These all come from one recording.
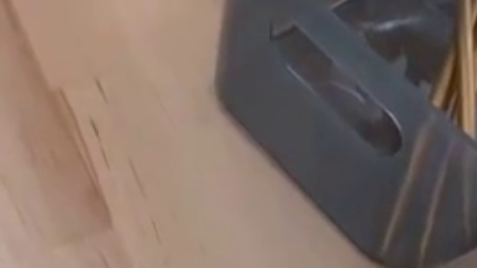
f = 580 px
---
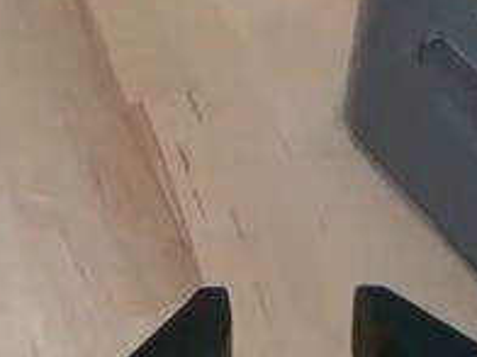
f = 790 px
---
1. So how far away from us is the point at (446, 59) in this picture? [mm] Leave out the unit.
207
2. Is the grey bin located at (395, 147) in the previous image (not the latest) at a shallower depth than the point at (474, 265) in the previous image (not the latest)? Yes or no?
Yes.
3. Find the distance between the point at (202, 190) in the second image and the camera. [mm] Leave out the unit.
251
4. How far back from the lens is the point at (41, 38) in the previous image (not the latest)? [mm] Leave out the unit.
271
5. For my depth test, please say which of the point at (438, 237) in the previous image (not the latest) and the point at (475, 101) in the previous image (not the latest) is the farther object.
point at (475, 101) in the previous image (not the latest)
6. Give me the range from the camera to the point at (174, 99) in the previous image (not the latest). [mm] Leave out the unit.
264
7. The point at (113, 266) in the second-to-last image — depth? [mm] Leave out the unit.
209
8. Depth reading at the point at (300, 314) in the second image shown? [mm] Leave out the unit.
229
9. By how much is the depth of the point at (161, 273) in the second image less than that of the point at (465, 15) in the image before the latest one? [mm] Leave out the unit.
46
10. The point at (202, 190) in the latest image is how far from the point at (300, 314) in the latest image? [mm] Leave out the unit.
51
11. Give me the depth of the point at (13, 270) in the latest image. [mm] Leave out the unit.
229
